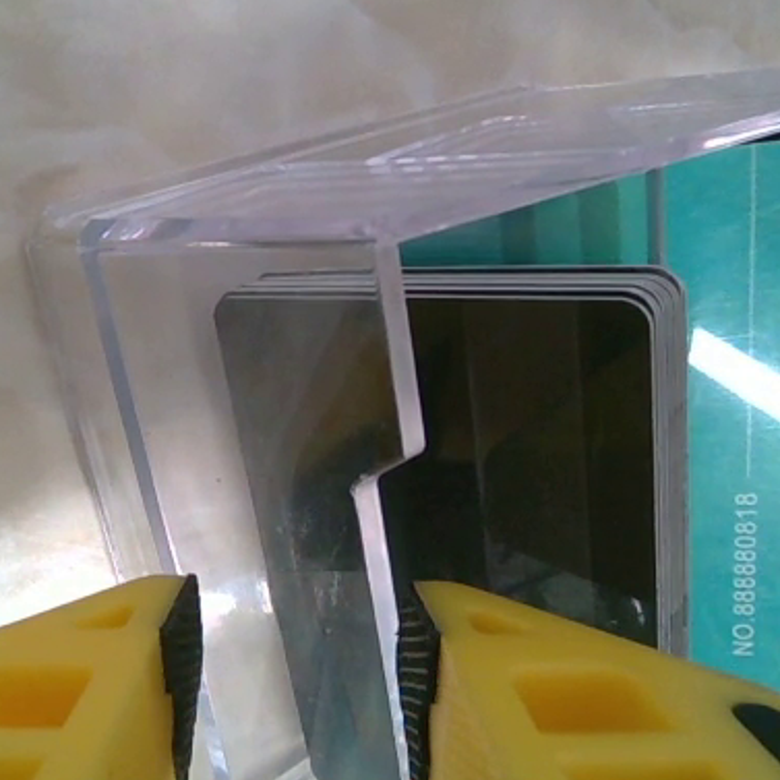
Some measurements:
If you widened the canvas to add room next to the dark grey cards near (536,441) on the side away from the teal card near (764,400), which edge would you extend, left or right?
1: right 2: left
2
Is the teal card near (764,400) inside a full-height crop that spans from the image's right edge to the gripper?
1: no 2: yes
2
